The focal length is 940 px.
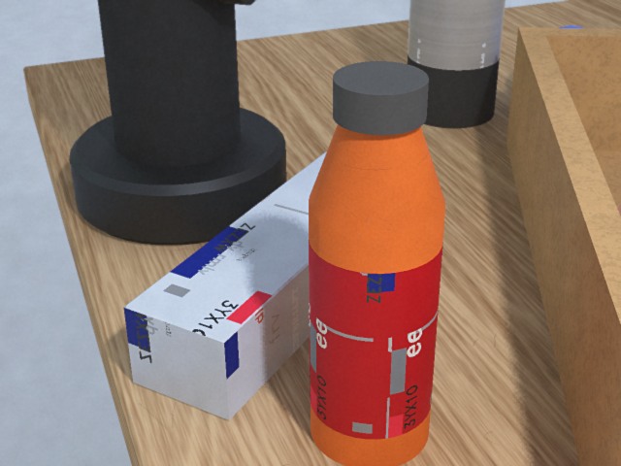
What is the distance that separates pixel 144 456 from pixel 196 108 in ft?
0.629

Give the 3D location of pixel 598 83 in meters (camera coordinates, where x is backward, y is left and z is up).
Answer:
(-0.557, -0.170, 0.088)

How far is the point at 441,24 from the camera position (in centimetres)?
58.4

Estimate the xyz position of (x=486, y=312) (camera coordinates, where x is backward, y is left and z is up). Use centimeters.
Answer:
(-43.5, -8.1, -3.6)

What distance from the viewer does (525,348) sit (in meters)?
0.411

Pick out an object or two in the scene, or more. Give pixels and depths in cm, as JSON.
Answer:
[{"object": "bottle", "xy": [375, 270], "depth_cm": 30.4}]

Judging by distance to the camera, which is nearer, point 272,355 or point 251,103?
point 272,355

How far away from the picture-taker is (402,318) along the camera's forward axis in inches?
12.41

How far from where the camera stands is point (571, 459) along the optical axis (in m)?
0.352

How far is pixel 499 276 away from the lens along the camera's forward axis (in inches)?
18.16

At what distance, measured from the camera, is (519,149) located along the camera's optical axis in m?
0.535

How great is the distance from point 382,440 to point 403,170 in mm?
105

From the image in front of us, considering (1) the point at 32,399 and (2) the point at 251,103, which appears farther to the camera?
(1) the point at 32,399

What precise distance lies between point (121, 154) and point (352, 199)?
236 millimetres

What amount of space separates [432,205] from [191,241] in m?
0.207

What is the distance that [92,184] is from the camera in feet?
1.586

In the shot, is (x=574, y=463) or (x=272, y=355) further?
(x=272, y=355)

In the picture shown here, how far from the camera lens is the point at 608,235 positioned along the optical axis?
1.135ft
